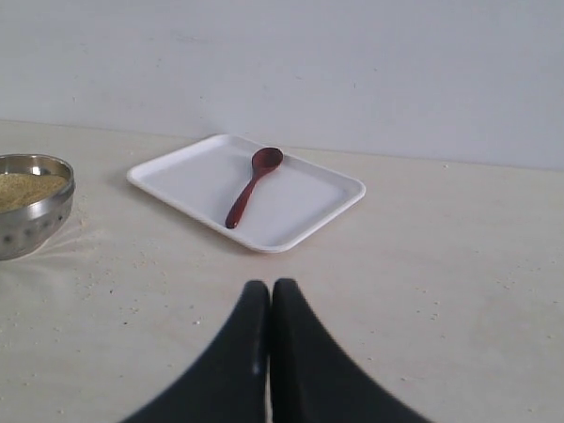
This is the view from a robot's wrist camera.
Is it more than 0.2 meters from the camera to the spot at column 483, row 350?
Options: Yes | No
Yes
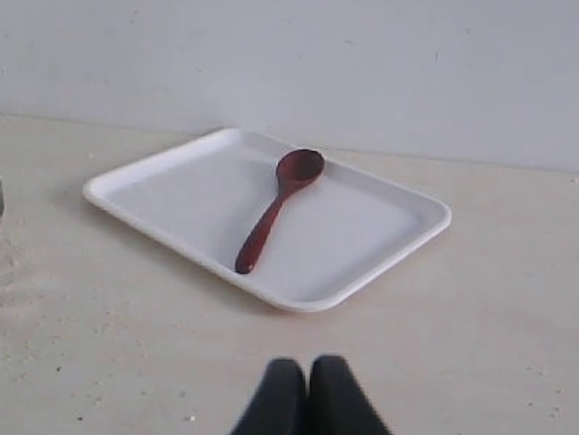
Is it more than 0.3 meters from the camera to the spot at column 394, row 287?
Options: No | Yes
Yes
